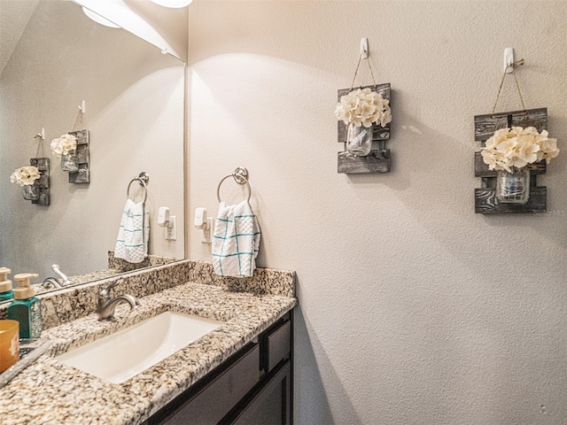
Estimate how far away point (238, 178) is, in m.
1.37
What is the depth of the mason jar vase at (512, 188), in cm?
91.7
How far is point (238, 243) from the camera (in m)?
1.31
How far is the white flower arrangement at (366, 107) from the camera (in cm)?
104.8
